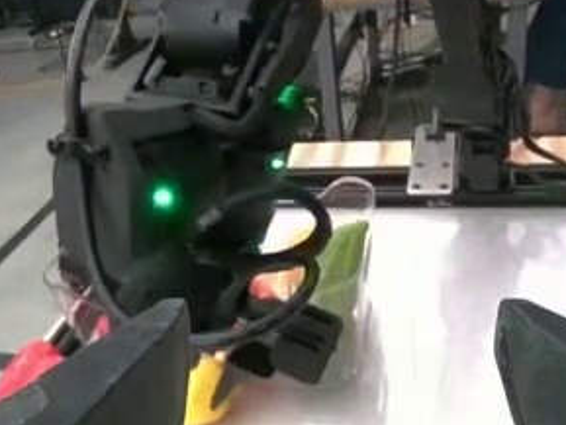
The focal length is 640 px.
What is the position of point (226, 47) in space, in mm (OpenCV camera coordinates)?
(-29, -83, 321)

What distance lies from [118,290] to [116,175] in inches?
2.27

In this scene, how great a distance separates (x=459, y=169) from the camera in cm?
73.1

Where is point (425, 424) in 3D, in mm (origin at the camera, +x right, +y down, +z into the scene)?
(105, 155, 462)

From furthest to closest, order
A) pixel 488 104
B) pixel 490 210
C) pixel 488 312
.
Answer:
pixel 490 210
pixel 488 104
pixel 488 312

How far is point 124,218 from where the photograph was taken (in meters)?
0.29

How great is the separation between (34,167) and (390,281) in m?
3.04

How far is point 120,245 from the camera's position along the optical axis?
0.975 feet

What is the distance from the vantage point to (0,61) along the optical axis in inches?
199.55

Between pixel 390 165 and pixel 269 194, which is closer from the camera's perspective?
pixel 269 194

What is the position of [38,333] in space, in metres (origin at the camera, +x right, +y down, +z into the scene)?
(-0.804, 0.399, 2.071)

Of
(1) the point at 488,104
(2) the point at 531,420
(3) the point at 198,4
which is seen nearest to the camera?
(2) the point at 531,420

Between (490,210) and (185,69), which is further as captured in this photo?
(490,210)

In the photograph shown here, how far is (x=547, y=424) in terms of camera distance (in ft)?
0.29

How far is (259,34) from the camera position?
1.061ft

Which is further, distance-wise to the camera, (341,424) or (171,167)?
(341,424)

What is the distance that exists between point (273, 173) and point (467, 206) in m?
0.42

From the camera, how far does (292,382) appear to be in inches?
20.30

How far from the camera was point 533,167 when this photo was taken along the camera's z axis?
0.73 metres

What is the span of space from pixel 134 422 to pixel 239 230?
27.2cm

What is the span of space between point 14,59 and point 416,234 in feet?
16.75

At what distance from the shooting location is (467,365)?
1.658 ft

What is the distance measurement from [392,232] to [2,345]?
1.74 metres
